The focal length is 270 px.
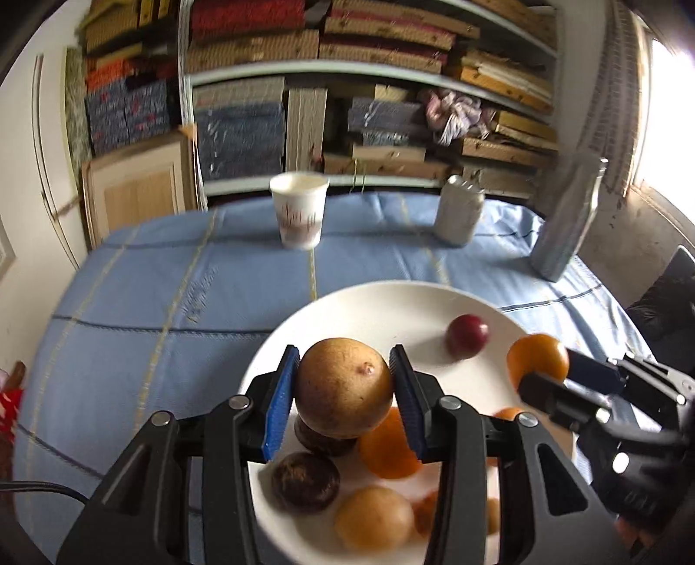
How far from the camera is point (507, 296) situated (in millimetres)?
292

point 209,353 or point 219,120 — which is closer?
point 209,353

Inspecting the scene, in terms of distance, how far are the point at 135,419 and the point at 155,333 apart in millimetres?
95

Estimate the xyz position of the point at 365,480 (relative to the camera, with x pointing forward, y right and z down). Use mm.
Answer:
(141, 14, 126)

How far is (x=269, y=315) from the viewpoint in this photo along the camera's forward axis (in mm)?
254

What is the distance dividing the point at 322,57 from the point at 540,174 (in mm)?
1382

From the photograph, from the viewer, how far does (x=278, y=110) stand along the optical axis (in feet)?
2.992

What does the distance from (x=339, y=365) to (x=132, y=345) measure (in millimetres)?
241

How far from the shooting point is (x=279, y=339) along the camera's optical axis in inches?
7.57

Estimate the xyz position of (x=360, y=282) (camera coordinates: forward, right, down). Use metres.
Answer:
(0.300, 0.019, -0.005)

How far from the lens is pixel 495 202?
47.4cm

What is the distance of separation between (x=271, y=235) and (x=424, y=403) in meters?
0.329

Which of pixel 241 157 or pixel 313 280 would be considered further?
pixel 241 157

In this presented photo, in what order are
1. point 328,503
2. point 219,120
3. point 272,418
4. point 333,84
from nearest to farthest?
point 272,418
point 328,503
point 219,120
point 333,84

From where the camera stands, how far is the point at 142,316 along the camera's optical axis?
0.769 feet

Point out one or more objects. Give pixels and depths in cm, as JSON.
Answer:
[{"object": "tan fruit", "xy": [343, 387], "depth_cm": 9.4}, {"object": "plate", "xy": [391, 304], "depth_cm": 24.2}]

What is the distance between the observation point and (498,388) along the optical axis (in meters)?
0.194

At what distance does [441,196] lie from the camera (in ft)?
1.138
